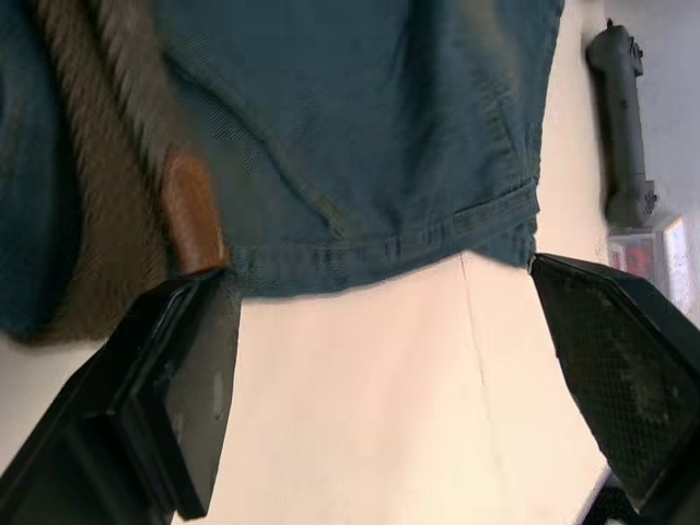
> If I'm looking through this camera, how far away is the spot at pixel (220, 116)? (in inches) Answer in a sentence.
The spot at pixel (220, 116) has a depth from the camera of 6.6 in.
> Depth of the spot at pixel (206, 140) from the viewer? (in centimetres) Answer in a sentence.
The depth of the spot at pixel (206, 140) is 16.1 cm.
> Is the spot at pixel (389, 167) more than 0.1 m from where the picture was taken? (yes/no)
yes
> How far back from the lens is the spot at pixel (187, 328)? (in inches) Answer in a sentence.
In this image, the depth of the spot at pixel (187, 328) is roughly 2.6 in.
